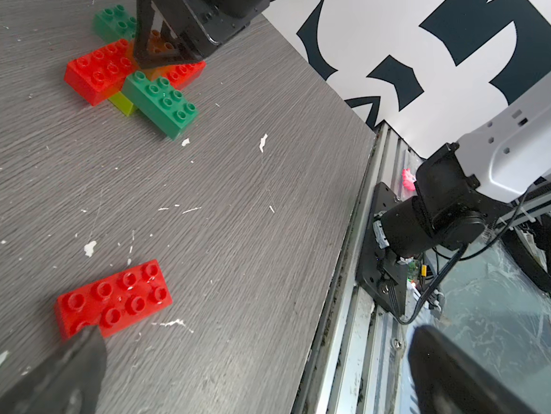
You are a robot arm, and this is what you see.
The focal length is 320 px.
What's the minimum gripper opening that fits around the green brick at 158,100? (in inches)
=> It's about 1.4 inches across.
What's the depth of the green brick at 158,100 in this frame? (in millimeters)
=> The camera is 293 millimeters from the green brick at 158,100.
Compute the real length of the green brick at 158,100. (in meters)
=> Around 0.066 meters, longest side.
